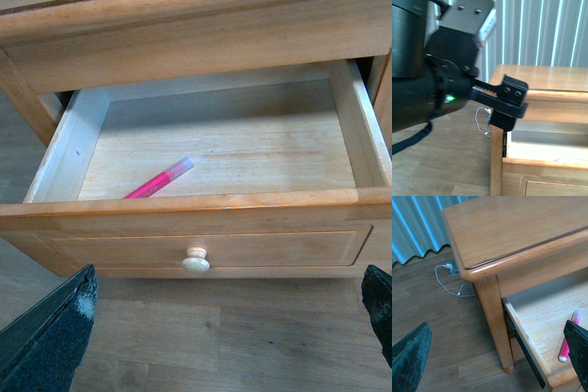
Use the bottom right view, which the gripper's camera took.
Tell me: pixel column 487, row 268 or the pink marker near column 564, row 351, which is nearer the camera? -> pixel column 487, row 268
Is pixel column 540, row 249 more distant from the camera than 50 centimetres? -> nope
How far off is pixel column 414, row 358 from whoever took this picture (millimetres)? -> roughly 79 millimetres
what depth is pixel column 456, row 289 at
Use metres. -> roughly 1.066 metres
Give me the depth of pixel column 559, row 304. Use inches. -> roughly 16.9 inches
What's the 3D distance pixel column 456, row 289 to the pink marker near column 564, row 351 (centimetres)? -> roughly 83.3 centimetres
